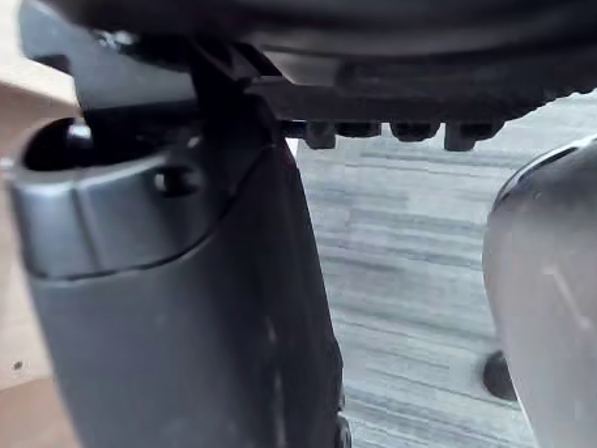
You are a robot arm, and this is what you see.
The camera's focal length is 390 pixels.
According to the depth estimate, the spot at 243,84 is 7 cm from the camera.
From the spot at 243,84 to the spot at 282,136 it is 1 cm.
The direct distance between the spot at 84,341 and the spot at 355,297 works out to 64 cm.
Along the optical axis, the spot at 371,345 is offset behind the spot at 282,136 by 58 cm.
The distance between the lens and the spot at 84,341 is 5 cm.
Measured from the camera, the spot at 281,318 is 6 cm away.
